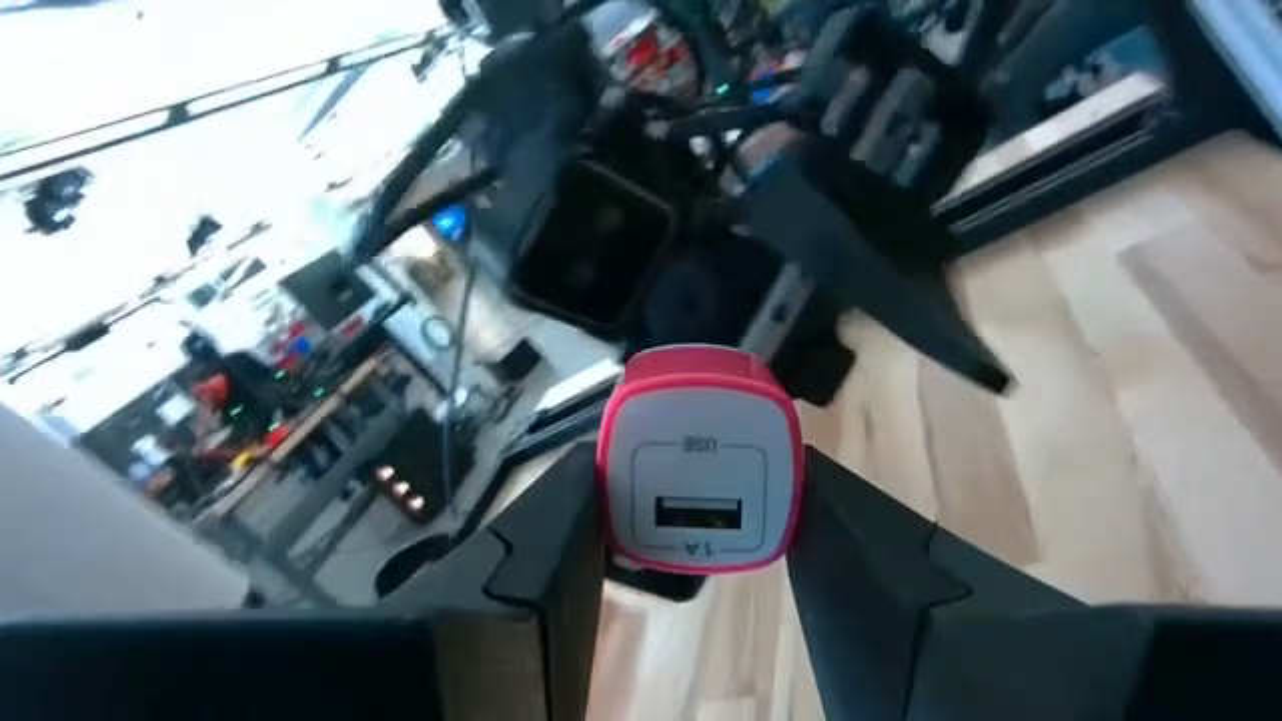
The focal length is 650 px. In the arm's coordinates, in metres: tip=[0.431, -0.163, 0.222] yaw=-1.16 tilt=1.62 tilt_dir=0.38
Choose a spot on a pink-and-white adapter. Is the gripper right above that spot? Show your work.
Pink-and-white adapter: at (700, 471)
Going straight down, the gripper lands at: (705, 478)
Offset right in the picture ≈ 0.003 m
Offset up in the picture ≈ -0.018 m
Picture right, in the arm's axes = (cos(yaw), sin(yaw)) = (cos(-1.16), sin(-1.16)) = (0.399, -0.917)
Picture up, in the arm's axes = (-sin(yaw), cos(yaw)) = (0.917, 0.399)
Move = offset right · picture right + offset up · picture up = 0.003 · (0.399, -0.917) + (-0.018) · (0.917, 0.399) = (-0.015, -0.010) m
Target = tip + move = (0.431, -0.163) + (-0.015, -0.010) = (0.416, -0.173) m
Length of the move = √((-0.015)² + (-0.010)²) = 0.018 m
Lined up (within 0.02 m)? 0.018 < 0.02, so yes
